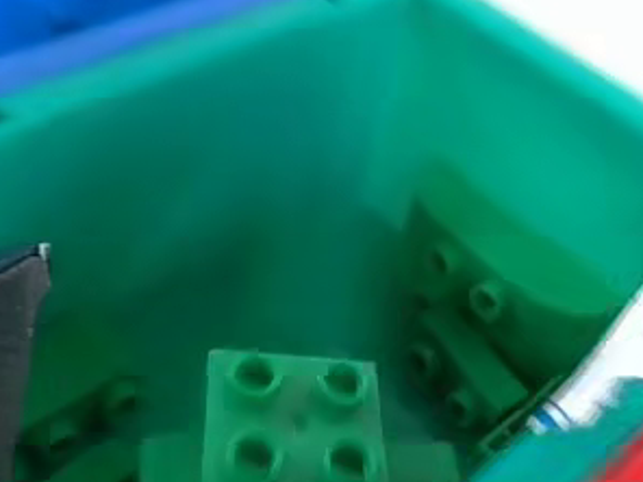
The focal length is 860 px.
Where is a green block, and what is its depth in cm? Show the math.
Location: (455, 365)
Endpoints: (433, 391), (487, 344)
Size in the image = √((487 - 433)² + (391 - 344)²) = 72 px
Real size ≈ 1.7 cm
Depth = focal length · real size / size in the image = 860 · 1.7 / 72 = 20.3 cm
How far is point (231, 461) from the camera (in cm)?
14.8
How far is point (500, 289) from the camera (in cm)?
19.8
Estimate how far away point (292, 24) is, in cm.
18.1
